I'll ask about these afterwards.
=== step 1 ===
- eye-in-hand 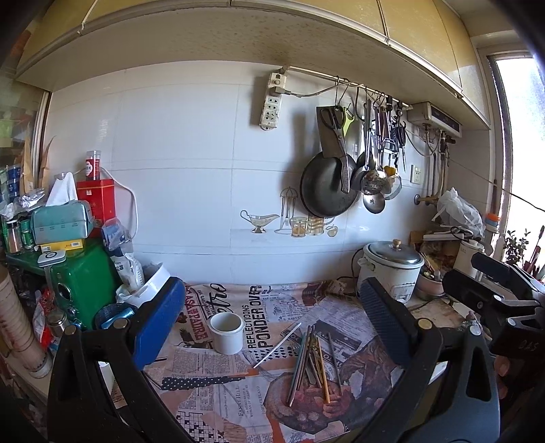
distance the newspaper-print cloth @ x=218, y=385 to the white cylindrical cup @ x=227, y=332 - 13.9 centimeters.
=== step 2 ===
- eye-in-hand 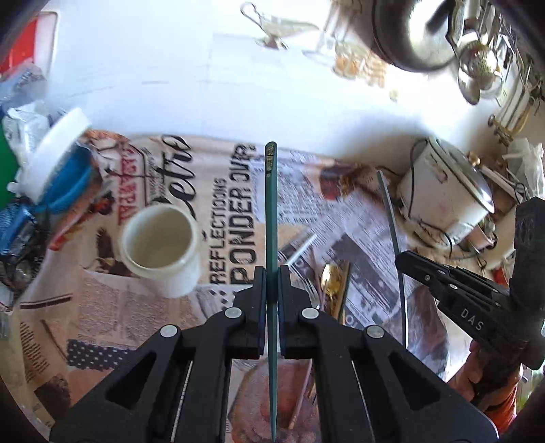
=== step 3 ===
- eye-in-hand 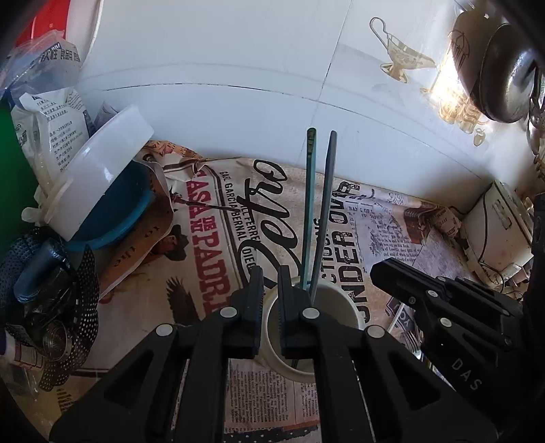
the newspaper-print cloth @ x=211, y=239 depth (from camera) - 28.0 centimeters.
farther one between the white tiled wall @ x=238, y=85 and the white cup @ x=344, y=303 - The white tiled wall.
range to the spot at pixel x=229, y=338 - 6.7 centimeters.
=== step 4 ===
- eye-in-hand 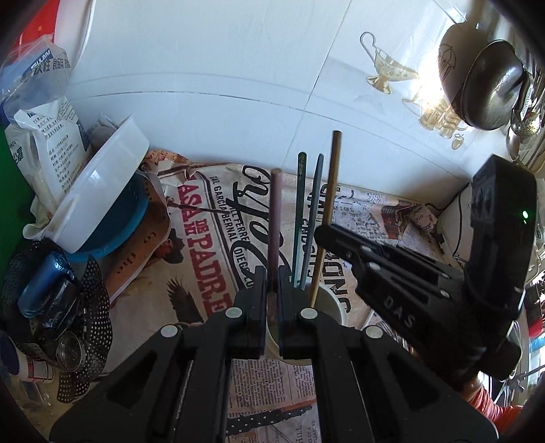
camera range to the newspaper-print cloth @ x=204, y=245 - 29.4 centimeters.
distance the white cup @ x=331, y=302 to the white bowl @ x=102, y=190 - 24.9 centimeters.
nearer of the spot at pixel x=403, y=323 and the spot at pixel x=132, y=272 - The spot at pixel x=403, y=323.
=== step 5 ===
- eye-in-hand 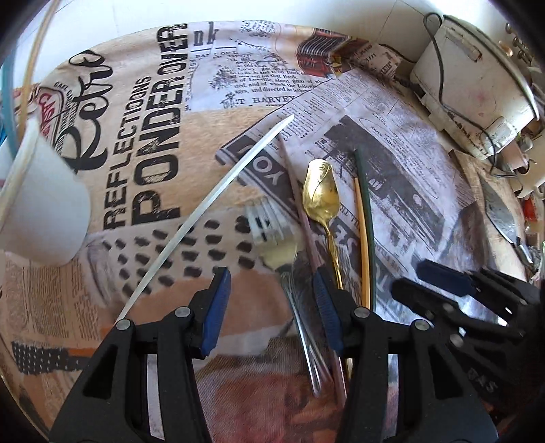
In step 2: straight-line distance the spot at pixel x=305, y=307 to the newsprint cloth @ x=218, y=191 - 32.4 centimeters.
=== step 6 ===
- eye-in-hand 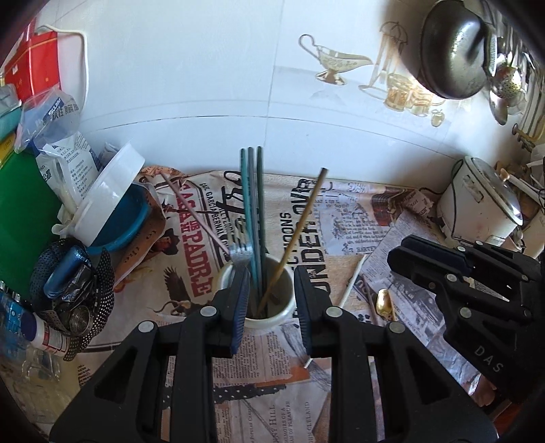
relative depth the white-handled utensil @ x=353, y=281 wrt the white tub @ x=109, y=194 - 11.8 centimeters.
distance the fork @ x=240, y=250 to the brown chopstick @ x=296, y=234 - 6.3 centimeters.
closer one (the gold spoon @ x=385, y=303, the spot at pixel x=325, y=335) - The spot at pixel x=325, y=335.
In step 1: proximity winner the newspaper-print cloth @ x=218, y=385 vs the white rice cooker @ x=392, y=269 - The newspaper-print cloth.
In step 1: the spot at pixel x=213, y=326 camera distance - 45.0 centimeters.
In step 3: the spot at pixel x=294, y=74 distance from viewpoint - 22.4 centimeters.
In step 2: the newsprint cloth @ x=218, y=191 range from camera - 37.2 centimeters.
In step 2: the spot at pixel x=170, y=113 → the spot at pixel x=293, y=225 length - 31.2 centimeters.
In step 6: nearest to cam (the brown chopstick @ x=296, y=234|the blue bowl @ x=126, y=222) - The brown chopstick.
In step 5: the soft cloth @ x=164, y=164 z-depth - 15.1 centimeters.
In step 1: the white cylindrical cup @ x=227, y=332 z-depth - 43.7 centimeters.
